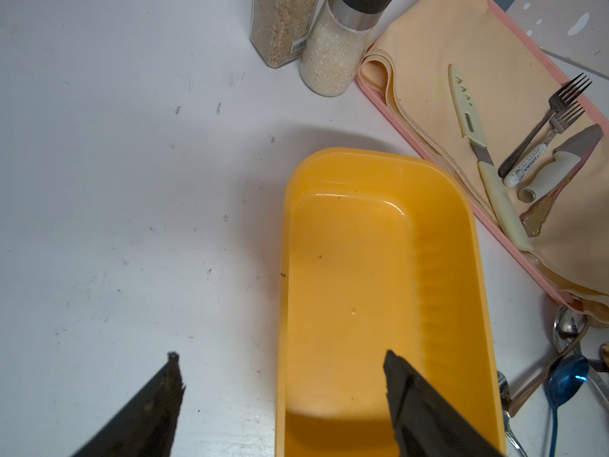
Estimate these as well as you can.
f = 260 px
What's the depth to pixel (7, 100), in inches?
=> about 8.0 in
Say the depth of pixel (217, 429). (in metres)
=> about 0.204 m
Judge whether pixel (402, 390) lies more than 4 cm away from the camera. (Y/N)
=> Y
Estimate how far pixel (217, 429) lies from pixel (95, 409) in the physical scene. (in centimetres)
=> about 9.4 cm
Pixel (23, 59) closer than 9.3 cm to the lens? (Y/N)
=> N
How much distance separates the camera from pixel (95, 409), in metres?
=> about 0.183 m
